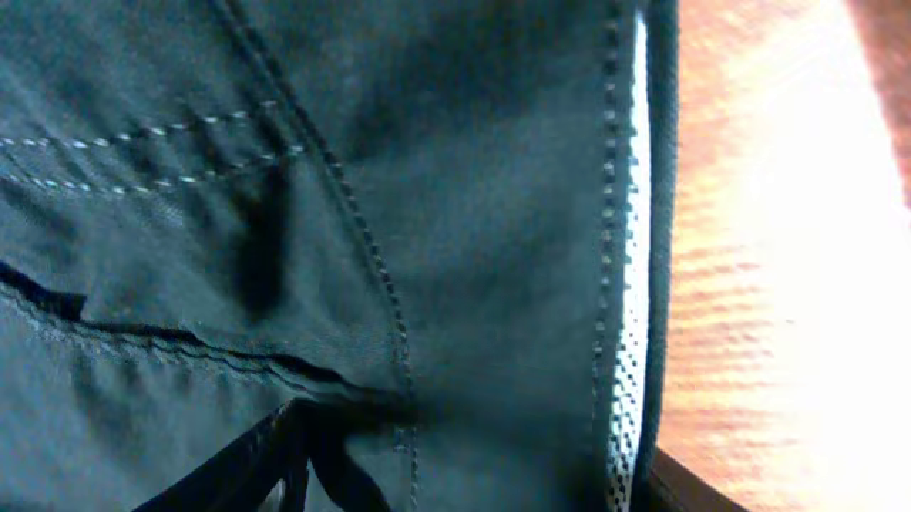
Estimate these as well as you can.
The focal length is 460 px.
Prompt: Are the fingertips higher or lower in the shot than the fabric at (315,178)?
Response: lower

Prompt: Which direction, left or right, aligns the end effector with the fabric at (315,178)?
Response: left

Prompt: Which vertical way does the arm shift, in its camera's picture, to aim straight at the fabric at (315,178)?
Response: up

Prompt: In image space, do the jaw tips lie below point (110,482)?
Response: no

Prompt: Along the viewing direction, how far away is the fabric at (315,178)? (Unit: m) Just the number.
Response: 0.102

